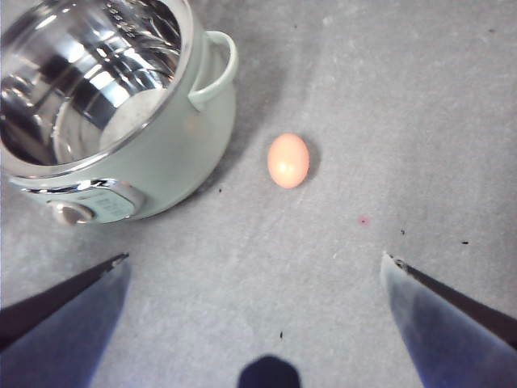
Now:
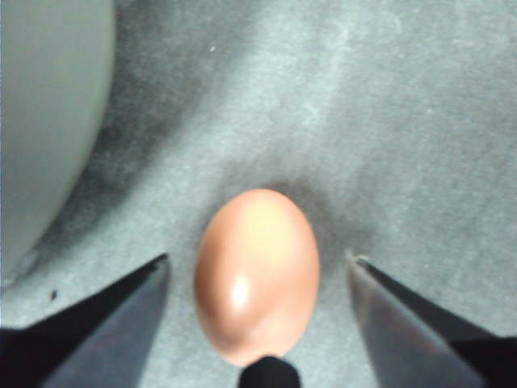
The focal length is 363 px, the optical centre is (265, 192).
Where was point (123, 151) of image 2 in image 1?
[238, 140]
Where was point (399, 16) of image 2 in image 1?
[332, 77]
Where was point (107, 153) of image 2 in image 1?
[232, 142]
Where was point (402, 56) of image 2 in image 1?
[335, 90]
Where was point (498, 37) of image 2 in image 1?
[370, 76]
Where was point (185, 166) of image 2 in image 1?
[260, 141]
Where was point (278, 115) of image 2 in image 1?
[291, 118]
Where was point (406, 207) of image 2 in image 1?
[342, 139]
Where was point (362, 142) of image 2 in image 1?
[323, 121]
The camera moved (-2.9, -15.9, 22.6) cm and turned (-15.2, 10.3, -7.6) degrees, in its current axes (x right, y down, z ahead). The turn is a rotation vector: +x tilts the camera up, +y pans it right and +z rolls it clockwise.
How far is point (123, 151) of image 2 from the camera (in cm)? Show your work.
In image 1: (238, 140)
Lens distortion: small
Without the rotation = (238, 140) rotated by (15.2, -10.3, 7.6) degrees = (181, 24)
Parallax in y = 24 - 151 = -127 px
Pixels from centre = 24 - 192 = -168 px
Depth = (focal length * move down - pixels from centre * move ahead) / parallax = (363 * (-15.9) - (-168) * 22.6) / (-127) = (-5771.7 - (-3796.8)) / (-127) = -1974.9 / (-127) = 15.6 cm
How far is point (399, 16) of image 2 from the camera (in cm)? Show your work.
In image 1: (332, 77)
Lens distortion: small
Without the rotation = (332, 77) rotated by (15.2, -10.3, 7.6) degrees = (293, -30)
Parallax in x = 293 - 399 = -106 px
Pixels from centre = 293 - 265 = 28 px
Depth = (focal length * move right - pixels from centre * move ahead) / parallax = (363 * (-2.9) - 28 * 22.6) / (-106) = (-1052.7 - 632.8) / (-106) = -1685.5 / (-106) = 15.9 cm
